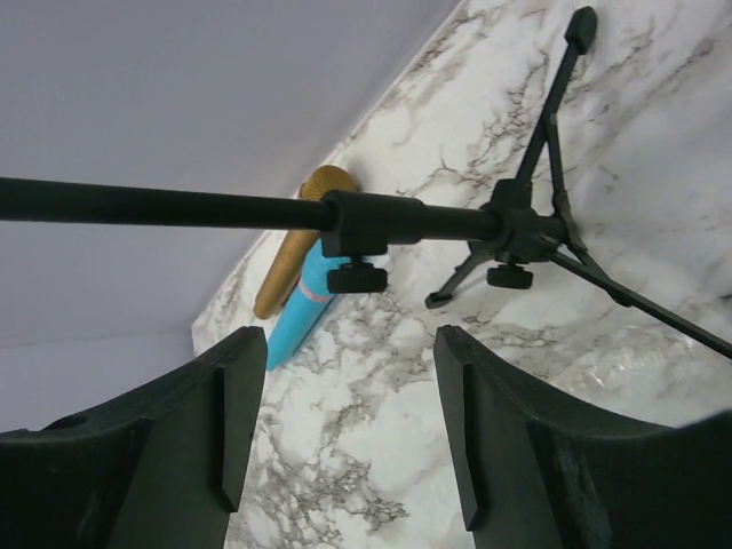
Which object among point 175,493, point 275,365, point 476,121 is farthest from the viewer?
point 275,365

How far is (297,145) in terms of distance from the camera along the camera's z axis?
0.439 m

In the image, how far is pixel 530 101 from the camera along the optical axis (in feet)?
0.877

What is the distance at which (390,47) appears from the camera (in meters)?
0.346

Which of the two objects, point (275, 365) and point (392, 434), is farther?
point (275, 365)

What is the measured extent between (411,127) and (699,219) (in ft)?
0.697

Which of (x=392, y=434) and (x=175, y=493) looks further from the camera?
(x=392, y=434)

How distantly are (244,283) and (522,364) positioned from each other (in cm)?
45.9

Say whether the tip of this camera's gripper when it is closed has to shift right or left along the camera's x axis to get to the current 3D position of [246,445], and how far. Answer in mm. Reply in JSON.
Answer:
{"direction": "left", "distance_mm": 29}

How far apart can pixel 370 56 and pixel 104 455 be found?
35.4cm

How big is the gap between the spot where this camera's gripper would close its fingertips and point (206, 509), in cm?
6.8

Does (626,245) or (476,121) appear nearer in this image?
(626,245)

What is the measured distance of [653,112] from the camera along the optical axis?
21.3 centimetres

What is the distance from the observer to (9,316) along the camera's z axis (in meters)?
0.640

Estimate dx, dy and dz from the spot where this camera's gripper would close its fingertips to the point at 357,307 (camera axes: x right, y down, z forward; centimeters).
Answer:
(-0.5, 0.8, 26.8)

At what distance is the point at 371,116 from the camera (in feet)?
1.293

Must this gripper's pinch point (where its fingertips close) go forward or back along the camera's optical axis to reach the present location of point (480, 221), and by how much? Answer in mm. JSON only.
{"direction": "forward", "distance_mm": 46}

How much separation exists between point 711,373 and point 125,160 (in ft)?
1.456

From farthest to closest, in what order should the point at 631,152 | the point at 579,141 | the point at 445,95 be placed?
the point at 445,95, the point at 579,141, the point at 631,152

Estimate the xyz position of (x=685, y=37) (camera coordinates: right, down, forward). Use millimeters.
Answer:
(144, -109, 202)

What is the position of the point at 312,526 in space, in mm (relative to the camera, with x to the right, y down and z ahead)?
(-63, 279, 498)

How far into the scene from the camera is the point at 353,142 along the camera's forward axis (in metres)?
0.416

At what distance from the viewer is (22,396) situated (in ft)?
2.406

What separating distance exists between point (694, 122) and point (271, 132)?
1.058ft

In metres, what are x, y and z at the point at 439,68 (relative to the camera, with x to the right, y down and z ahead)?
(0.052, -0.152, 0.326)

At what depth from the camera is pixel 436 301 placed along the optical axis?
0.319 meters

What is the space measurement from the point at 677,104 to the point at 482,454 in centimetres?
20.0
